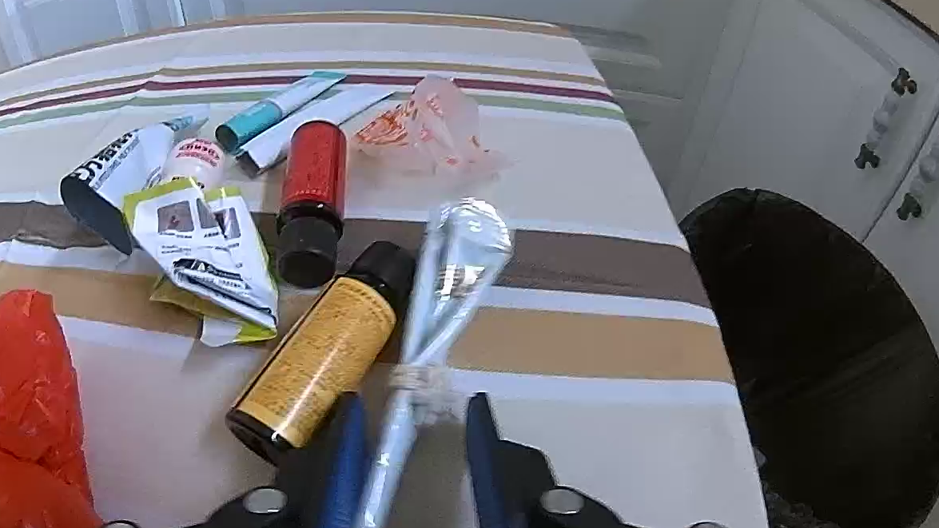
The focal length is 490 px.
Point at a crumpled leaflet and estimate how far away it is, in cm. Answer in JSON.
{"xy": [211, 259], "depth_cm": 13.7}
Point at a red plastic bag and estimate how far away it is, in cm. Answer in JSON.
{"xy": [12, 451], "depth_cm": 8.3}
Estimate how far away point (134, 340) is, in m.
0.146
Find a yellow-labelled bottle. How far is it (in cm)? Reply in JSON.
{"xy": [328, 354], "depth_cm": 12.0}
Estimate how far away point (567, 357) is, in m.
0.144
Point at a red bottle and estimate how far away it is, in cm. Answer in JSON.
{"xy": [315, 179], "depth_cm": 16.7}
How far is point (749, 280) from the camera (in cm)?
34.7
